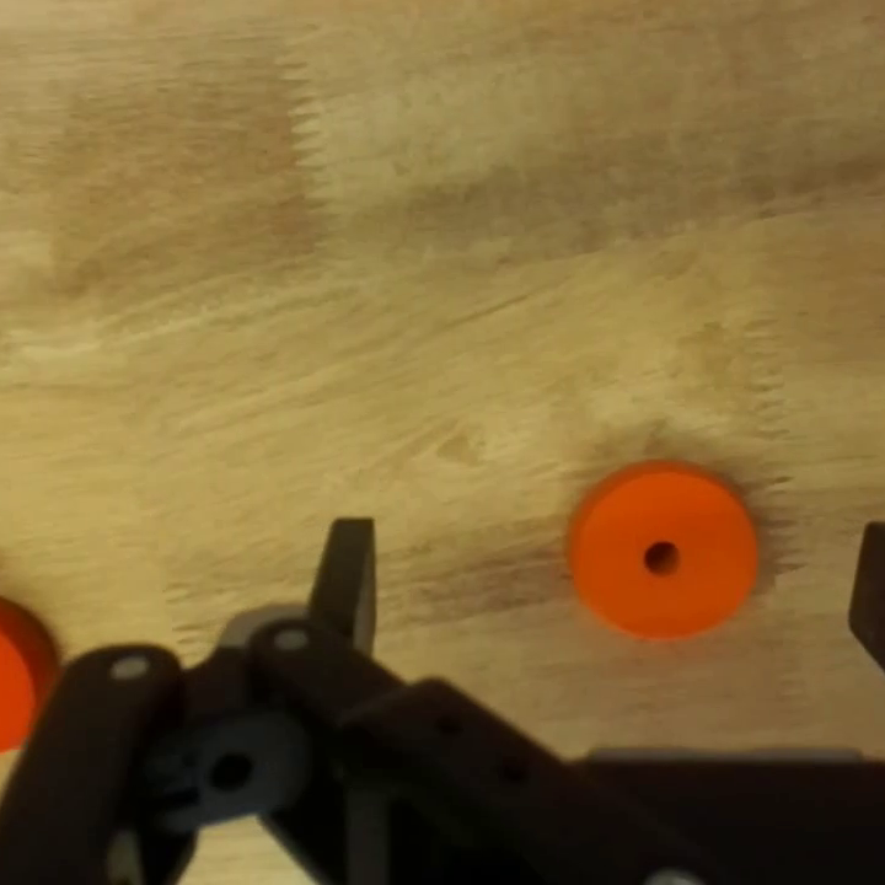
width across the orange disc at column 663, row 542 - 3.8 cm
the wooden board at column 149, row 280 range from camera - 18.9 cm
